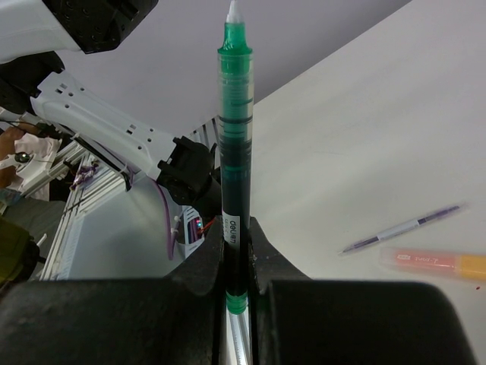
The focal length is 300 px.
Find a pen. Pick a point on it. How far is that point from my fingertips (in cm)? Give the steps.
Where the fingertips would meet: pixel (237, 224), depth: about 14.9 cm
Pen: pixel (399, 230), depth: about 35.0 cm
Ahead = object depth - fingertip depth = 35.0 - 14.9 = 20.1 cm
Right of the fingertips: about 18.8 cm
Down from the fingertips: about 3.5 cm
Distance = sqrt(ahead^2 + right^2 + down^2) = sqrt(20.1^2 + 18.8^2 + 3.5^2) = 27.7 cm
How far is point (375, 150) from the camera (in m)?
0.442
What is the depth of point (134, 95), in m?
0.692
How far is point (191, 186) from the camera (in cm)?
44.3
